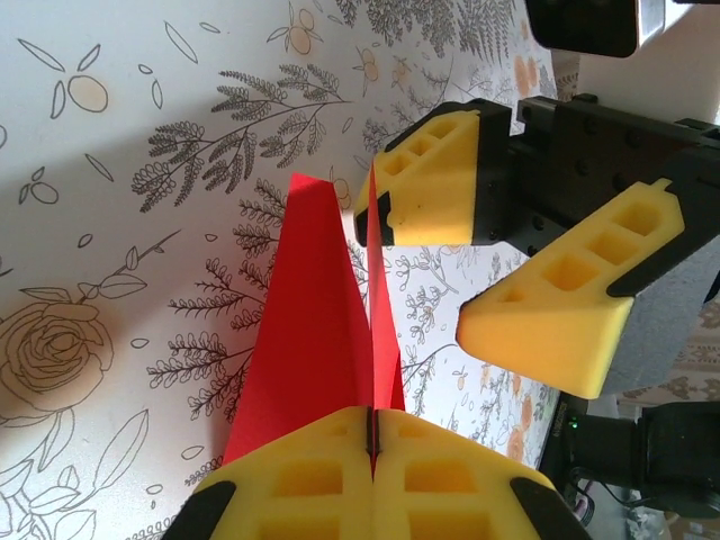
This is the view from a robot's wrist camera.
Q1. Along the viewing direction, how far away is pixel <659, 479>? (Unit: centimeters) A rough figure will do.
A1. Its depth is about 36 centimeters.

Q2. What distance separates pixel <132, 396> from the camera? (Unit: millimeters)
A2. Depth: 116 millimeters.

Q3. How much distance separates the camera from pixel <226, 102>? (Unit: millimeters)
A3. Approximately 144 millimeters.

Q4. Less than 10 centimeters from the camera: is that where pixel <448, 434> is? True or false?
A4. true

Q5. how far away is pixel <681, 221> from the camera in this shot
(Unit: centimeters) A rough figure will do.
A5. About 10 centimeters.

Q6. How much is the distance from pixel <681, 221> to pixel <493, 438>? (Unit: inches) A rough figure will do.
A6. roughly 10 inches

